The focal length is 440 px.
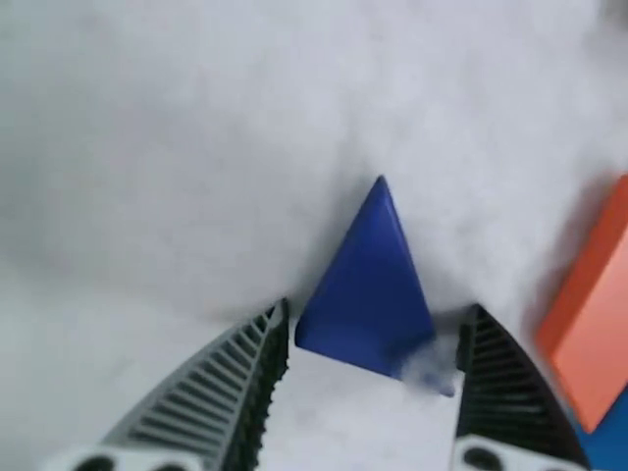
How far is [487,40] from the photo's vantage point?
0.09m

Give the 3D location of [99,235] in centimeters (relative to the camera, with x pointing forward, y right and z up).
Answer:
(11.3, -5.4, 0.0)

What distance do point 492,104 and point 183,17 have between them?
6.8 cm

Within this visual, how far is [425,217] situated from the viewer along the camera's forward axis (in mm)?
110

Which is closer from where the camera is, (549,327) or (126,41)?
(126,41)

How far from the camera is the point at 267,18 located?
9.1cm

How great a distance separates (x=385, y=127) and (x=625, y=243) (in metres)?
0.06

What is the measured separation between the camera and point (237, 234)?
112 mm

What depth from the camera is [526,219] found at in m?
0.11

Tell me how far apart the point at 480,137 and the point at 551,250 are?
36mm

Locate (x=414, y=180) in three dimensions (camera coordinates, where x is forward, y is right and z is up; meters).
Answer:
(0.106, 0.024, 0.013)

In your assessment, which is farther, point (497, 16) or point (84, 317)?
point (84, 317)

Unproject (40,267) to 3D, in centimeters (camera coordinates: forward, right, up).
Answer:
(11.7, -7.2, -0.8)

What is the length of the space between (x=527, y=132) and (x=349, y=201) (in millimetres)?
43

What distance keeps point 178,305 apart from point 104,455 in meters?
0.05

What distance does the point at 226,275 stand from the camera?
117 mm

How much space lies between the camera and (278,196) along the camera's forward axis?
0.11m

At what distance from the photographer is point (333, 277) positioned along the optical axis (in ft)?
0.37

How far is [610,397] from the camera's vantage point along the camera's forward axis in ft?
0.39

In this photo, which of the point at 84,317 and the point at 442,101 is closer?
the point at 442,101

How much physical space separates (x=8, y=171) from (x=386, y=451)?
0.13m
